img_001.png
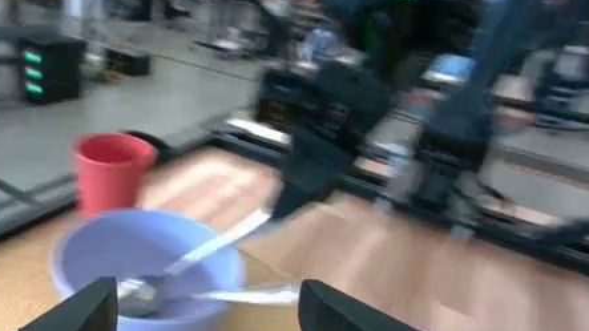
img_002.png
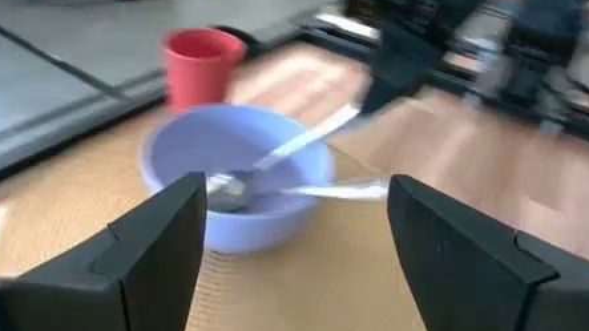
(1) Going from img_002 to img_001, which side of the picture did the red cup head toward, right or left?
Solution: left
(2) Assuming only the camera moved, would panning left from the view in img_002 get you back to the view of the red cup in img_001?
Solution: no
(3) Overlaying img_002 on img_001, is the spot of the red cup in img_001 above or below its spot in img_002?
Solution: below
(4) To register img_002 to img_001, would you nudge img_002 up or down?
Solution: down
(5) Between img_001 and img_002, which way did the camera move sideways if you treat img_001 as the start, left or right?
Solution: left
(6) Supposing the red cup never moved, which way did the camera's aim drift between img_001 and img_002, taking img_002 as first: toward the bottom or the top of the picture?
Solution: the top
